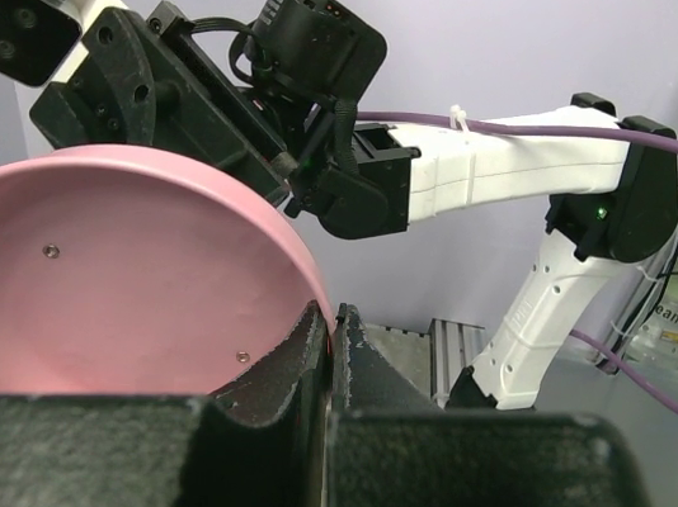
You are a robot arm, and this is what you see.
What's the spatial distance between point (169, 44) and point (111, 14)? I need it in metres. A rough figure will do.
0.02 m

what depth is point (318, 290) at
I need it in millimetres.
128 mm

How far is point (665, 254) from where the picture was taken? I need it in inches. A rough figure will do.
28 in

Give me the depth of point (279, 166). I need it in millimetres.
221 mm

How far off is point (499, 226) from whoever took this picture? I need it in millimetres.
770 mm

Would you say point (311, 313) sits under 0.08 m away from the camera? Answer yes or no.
no

